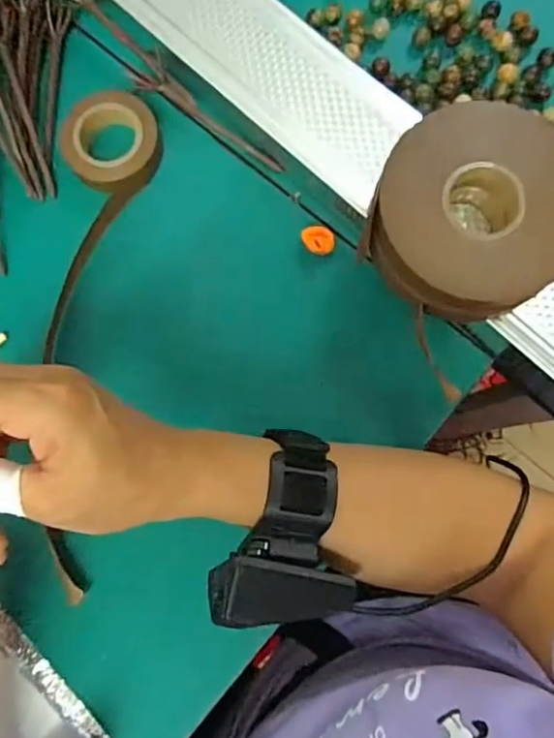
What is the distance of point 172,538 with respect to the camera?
33.8cm

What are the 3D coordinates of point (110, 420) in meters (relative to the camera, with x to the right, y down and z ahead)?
(-0.070, 0.022, 0.239)

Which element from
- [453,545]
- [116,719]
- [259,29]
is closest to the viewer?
[453,545]

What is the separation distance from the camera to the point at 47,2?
371 millimetres

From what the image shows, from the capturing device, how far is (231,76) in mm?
361

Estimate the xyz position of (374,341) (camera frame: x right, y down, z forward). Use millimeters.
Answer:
(61, -17, 355)

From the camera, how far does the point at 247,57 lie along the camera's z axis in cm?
36.0

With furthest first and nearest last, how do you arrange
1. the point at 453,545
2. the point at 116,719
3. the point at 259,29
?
the point at 259,29
the point at 116,719
the point at 453,545

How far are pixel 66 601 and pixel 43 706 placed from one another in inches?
2.25

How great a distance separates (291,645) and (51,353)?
0.28 metres

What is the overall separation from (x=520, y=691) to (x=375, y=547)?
0.09 metres

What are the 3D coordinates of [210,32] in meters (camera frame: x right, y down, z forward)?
(-0.042, -0.215, 0.362)

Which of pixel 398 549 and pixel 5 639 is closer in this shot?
pixel 398 549

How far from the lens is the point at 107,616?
330mm

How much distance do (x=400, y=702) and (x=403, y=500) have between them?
3.66 inches

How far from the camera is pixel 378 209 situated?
30.6 centimetres

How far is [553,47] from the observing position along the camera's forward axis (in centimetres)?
39.2

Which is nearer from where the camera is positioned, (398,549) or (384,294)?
(398,549)

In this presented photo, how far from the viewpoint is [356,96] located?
1.154 feet

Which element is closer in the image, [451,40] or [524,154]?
[524,154]

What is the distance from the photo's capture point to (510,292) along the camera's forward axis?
30.3cm

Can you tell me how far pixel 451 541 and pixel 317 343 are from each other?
0.469 feet

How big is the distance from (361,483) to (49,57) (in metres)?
0.34
